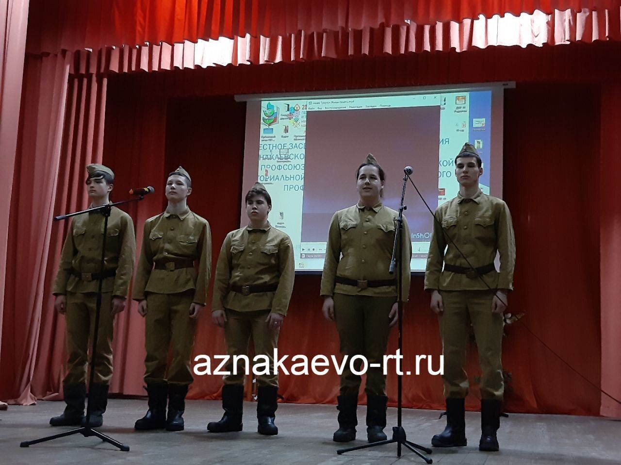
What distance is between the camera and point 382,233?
3.52 m

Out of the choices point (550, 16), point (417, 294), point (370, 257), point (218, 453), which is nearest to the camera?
point (218, 453)

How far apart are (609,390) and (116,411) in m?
3.63

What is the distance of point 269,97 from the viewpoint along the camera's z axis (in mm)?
6305

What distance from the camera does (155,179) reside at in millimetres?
6434

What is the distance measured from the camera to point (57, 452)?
112 inches

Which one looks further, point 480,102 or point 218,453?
point 480,102

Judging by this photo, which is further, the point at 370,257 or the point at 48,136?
the point at 48,136

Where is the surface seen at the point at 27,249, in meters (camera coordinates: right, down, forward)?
(-2.26, 0.13, 5.55)

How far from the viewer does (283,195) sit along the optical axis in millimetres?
6191

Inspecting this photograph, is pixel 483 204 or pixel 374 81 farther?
pixel 374 81

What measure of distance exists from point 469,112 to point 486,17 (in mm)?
1192

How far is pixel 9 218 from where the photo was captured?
5586 millimetres

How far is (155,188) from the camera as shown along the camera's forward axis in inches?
250

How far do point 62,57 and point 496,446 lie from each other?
15.3 feet

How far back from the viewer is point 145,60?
5.86 m

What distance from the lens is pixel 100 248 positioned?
12.8 feet

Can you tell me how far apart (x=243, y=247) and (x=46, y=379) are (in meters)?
2.91

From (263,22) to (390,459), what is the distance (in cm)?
347

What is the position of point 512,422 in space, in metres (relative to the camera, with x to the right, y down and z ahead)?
(1.40, 1.32, 4.82)

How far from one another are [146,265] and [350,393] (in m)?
1.37

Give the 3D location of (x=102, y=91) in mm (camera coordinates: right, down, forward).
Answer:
(-1835, -1240, 6133)

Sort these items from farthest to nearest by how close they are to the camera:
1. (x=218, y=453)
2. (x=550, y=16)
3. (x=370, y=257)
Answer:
(x=550, y=16) → (x=370, y=257) → (x=218, y=453)
